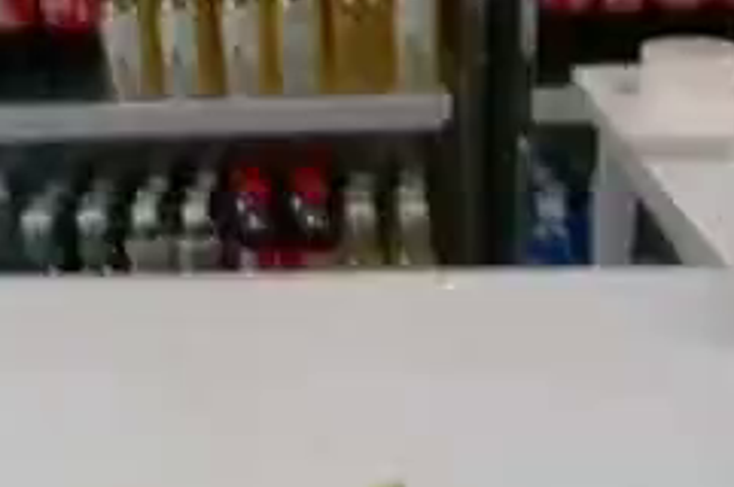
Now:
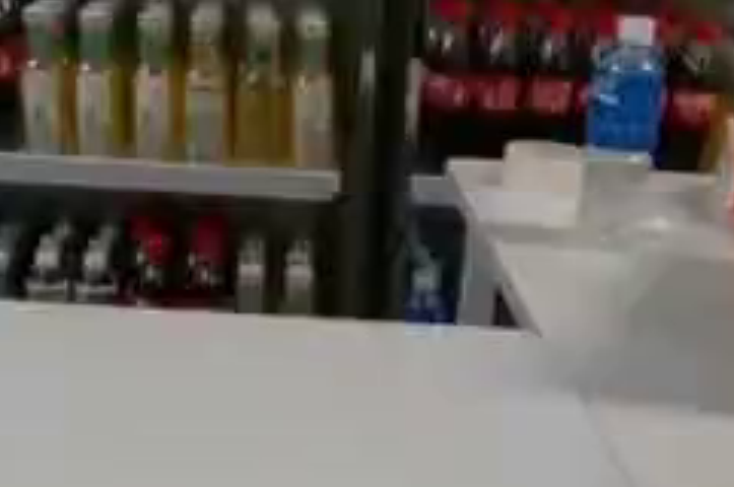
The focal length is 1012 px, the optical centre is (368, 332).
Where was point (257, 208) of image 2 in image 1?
[361, 141]
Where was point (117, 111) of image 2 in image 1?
[204, 49]
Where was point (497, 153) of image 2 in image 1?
[632, 57]
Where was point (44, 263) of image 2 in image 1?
[141, 220]
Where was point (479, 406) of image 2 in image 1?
[672, 369]
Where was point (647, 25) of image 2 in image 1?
out of view
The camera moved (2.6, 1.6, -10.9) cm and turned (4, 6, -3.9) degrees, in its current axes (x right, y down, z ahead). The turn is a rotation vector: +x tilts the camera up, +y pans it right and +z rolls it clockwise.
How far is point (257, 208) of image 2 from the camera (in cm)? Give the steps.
Match in image 1: (361, 141)
Lens distortion: small
Corrected for the turn = (361, 141) rotated by (-4, -6, 3.9) degrees = (266, 209)
Disparity in x = 266 − 257 = 9 px, too small to triangulate
Depth ≈ 158.2 cm
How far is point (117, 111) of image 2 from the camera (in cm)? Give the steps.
Match in image 1: (204, 49)
Lens distortion: small
Corrected for the turn = (204, 49) rotated by (-4, -6, 3.9) degrees = (114, 105)
Disparity in y = 105 − 111 = -6 px, too small to triangulate
Depth ≈ 136.3 cm
